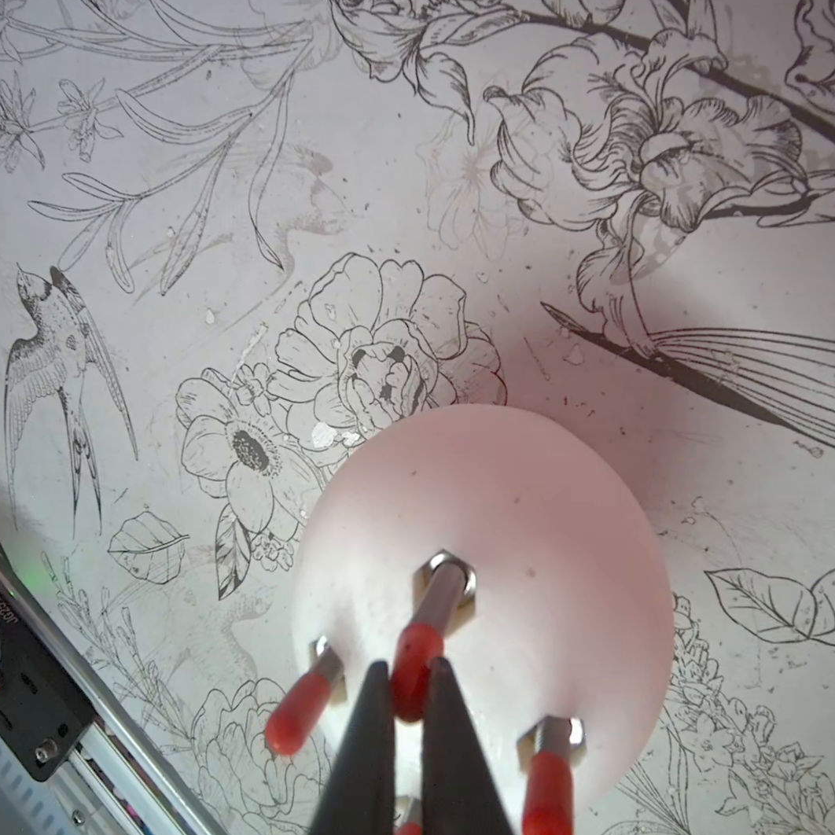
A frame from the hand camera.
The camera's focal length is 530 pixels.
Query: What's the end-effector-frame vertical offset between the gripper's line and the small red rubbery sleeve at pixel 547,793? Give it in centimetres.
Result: 2.5 centimetres down
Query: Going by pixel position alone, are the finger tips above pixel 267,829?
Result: yes
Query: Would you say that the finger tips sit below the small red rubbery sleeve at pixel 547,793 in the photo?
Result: no
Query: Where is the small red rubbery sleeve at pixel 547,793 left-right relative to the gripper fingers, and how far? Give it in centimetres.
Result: 2.8 centimetres right
